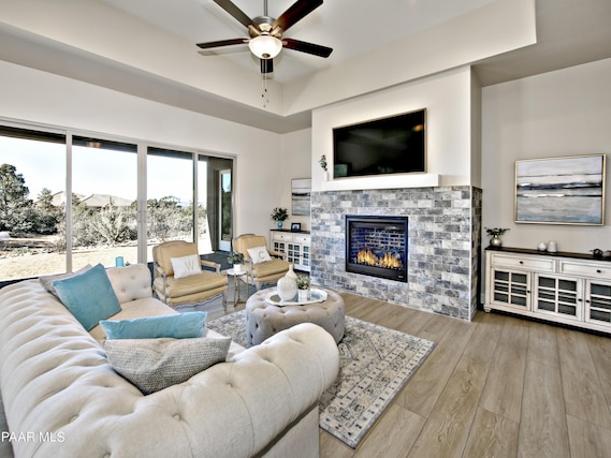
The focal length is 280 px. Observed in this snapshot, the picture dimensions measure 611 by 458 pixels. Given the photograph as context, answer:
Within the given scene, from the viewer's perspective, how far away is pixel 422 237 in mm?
3852

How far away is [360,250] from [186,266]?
2599 millimetres

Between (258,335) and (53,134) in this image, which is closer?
(258,335)

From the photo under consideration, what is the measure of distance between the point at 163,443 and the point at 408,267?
3708mm

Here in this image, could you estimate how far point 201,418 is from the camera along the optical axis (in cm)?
87

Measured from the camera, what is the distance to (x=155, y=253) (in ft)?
12.5

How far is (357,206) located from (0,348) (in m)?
3.99

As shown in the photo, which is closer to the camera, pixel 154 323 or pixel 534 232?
pixel 154 323

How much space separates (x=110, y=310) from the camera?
7.62 ft

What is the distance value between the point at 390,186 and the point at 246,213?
3097mm

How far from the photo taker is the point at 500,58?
3.29 m

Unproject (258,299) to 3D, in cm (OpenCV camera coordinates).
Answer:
(-50, 74, 298)

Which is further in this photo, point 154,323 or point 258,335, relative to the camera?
point 258,335

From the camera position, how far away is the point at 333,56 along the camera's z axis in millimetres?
4221

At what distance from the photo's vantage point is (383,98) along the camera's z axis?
418cm

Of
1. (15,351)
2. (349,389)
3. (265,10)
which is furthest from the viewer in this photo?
(265,10)

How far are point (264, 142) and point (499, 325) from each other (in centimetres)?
526

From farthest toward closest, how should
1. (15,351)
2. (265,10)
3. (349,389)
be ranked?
(265,10) > (349,389) > (15,351)

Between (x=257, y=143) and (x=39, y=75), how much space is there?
136 inches

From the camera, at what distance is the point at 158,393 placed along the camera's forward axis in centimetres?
95

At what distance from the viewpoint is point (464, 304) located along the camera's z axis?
354cm

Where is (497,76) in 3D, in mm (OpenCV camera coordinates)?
(2520, -2001, 3757)

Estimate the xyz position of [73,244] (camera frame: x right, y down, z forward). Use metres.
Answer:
(-3.21, 0.21, 3.89)
